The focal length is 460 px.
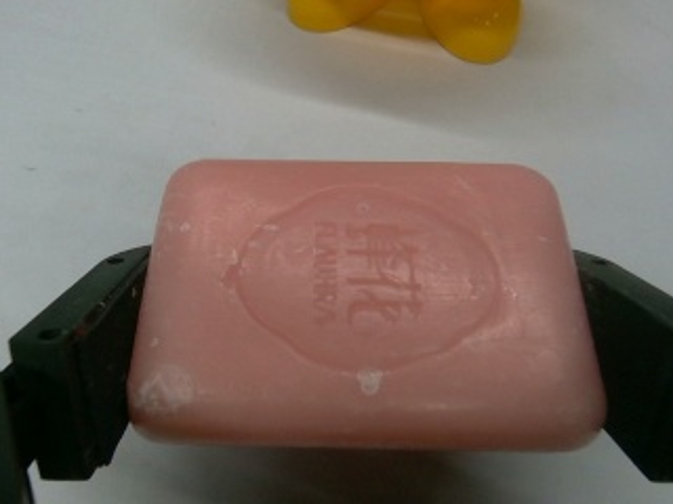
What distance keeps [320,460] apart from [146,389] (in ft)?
0.180

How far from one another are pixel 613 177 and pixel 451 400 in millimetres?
118

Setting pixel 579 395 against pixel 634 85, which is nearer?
pixel 579 395

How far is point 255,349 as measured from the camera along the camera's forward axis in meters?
0.069

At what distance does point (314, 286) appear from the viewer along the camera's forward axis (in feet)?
0.242

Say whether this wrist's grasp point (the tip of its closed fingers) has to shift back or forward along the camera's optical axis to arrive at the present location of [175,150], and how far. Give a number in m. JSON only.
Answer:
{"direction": "forward", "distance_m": 0.035}

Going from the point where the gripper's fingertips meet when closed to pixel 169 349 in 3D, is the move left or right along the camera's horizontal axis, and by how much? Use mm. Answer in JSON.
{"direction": "left", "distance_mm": 28}

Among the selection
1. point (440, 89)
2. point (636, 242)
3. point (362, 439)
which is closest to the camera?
point (362, 439)

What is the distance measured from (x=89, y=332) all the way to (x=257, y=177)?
39mm

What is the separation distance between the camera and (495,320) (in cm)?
7.3

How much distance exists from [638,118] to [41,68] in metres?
0.214

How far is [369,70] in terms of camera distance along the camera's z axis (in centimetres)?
16.6

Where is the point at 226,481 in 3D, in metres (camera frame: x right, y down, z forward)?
(-0.026, 0.055, 0.106)

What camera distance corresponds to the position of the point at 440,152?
0.496 ft

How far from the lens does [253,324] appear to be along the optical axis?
0.233 feet

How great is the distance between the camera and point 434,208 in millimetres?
82

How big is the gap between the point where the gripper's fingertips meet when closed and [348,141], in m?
0.059

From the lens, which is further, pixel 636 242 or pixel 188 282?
pixel 636 242

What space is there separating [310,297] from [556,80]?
0.143 m

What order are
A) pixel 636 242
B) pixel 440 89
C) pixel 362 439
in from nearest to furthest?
pixel 362 439 → pixel 636 242 → pixel 440 89

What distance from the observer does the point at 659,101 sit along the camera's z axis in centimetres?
16.5

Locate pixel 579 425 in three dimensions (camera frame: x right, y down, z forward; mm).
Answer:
(36, 26, 69)

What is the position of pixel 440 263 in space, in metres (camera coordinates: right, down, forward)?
(0.017, 0.002, 0.077)

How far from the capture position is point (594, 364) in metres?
0.074

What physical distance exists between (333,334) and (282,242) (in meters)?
0.018

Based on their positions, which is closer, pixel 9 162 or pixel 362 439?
pixel 362 439

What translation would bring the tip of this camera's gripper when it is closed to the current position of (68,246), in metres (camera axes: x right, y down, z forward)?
(-0.082, -0.010, 0.018)
